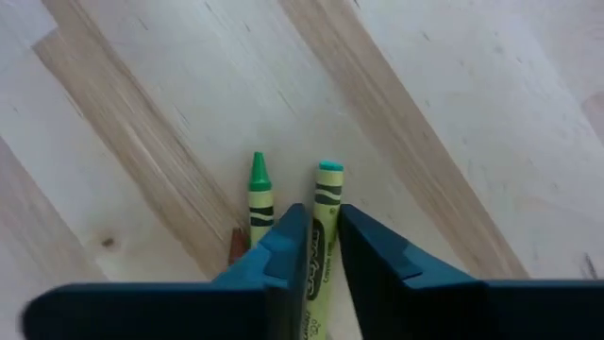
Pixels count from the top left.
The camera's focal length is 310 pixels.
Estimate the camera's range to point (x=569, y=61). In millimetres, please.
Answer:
About 99 mm.
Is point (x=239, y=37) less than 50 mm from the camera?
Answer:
No.
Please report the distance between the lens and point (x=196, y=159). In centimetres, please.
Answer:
It's roughly 11 cm from the lens.
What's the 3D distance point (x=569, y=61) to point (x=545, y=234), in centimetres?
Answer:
Around 6 cm, point to point.
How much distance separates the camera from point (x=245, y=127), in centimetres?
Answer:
11 cm from the camera.
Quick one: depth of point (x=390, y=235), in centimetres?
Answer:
About 8 cm from the camera.
